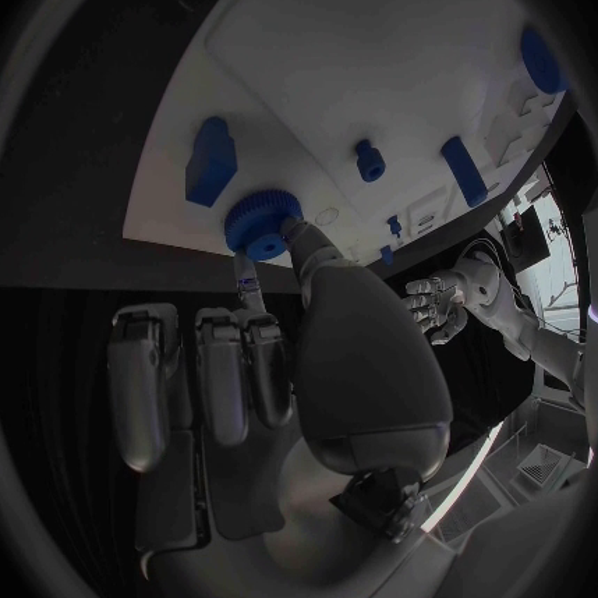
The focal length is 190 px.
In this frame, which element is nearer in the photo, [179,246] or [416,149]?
[416,149]

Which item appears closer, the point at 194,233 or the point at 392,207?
the point at 194,233

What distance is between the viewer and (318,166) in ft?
0.34

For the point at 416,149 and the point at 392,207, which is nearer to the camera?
the point at 416,149

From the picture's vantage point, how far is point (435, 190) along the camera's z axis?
0.542ft

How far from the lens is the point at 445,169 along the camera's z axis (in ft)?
0.36

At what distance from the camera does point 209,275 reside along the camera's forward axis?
0.20 metres

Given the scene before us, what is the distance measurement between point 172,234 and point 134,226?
27 millimetres

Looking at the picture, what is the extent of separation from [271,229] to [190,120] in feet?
0.23

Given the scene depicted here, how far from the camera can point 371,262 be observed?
378mm

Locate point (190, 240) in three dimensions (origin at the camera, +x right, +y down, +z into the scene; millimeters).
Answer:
(-81, -34, 123)

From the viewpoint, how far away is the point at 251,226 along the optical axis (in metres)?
0.12

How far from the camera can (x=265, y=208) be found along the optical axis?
108mm

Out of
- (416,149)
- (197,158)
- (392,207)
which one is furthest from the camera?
(392,207)

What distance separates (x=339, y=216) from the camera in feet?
0.55

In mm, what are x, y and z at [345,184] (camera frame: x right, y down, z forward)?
(29, -56, 105)

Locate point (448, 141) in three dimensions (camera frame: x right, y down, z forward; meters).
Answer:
(0.096, -0.079, 0.081)

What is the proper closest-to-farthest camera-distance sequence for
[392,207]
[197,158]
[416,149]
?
[197,158] → [416,149] → [392,207]

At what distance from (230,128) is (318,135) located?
38mm

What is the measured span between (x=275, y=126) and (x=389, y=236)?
0.24 metres

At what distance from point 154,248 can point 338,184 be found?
0.461 feet

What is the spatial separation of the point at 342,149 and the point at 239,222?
2.69 inches

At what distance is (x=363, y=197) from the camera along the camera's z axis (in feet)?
0.41
